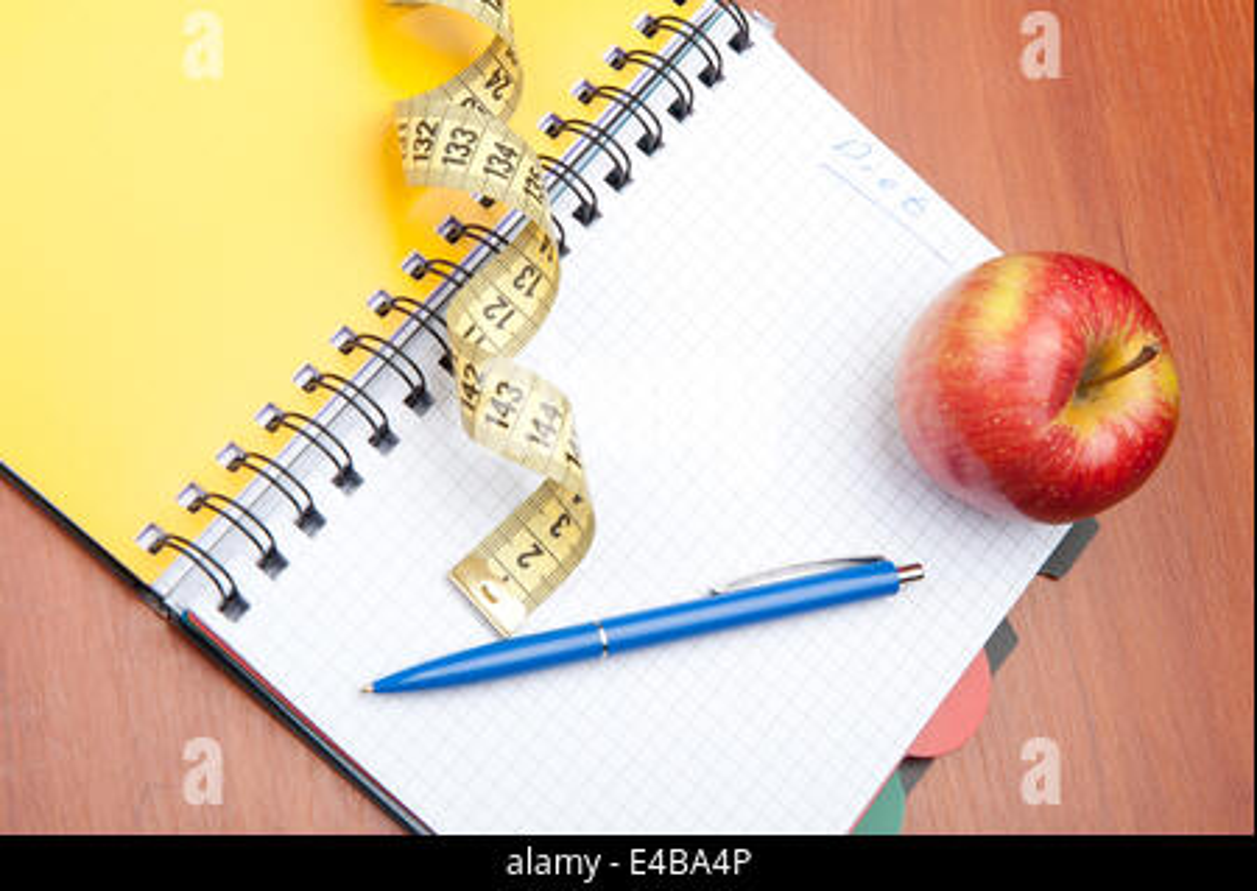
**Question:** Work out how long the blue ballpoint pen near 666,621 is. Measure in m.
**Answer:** 0.142

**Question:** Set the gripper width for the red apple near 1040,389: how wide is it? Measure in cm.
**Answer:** 6.9

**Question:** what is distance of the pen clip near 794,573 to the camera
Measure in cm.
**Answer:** 54.3

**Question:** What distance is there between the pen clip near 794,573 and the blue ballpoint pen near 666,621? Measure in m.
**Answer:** 0.037

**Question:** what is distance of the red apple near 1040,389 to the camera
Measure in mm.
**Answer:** 517

